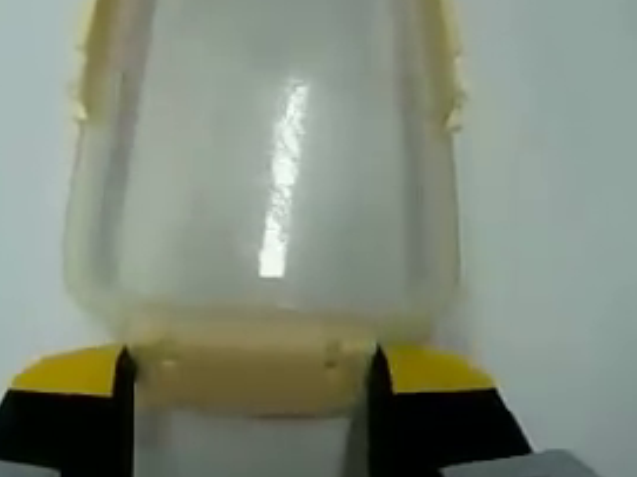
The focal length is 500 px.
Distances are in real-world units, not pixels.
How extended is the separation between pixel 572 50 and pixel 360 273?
0.390ft

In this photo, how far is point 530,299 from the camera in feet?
0.490

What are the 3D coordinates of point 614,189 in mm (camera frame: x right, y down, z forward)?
(105, -11, 154)

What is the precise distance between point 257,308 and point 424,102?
7.4cm

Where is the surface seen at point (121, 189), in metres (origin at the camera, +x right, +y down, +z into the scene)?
(-0.055, -0.012, 0.131)

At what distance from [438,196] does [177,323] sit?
8.1cm

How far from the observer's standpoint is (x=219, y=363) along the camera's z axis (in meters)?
0.117

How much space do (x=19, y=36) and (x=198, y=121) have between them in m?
0.098

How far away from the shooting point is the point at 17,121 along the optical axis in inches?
6.04

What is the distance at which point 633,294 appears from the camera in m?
0.150

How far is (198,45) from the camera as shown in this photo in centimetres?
13.5

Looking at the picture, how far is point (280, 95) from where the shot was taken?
13.5 cm

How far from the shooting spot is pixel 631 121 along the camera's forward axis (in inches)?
6.23

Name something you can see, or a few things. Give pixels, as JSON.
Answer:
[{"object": "clear rectangular plastic food container", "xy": [266, 111]}, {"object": "pale yellow side latch", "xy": [99, 17]}]

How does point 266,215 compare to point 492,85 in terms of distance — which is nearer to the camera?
point 266,215

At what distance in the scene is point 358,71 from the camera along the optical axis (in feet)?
0.447

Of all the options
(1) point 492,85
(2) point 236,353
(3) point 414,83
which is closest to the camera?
(2) point 236,353

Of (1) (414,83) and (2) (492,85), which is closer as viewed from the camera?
(1) (414,83)
